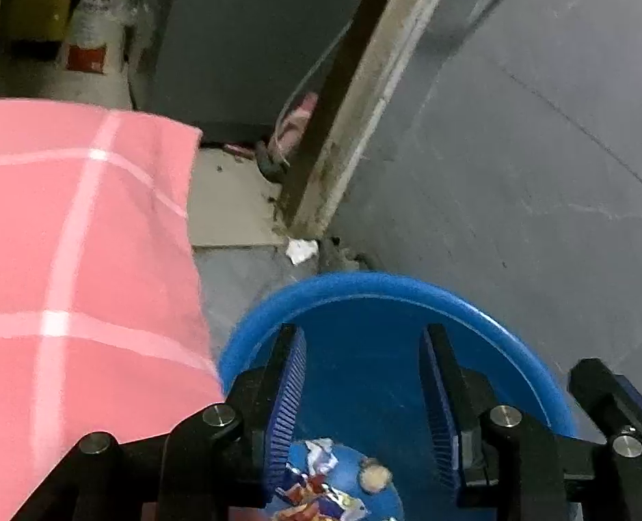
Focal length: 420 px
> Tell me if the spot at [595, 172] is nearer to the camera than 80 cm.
yes
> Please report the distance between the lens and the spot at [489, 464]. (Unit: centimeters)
The depth is 7.0 cm.
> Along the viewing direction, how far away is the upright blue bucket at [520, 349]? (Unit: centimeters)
32.8 cm, roughly.
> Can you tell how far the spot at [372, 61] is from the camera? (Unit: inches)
Close to 28.7 in.
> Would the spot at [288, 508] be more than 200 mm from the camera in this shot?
yes
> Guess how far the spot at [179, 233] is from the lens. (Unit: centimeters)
Approximately 20.8 cm.
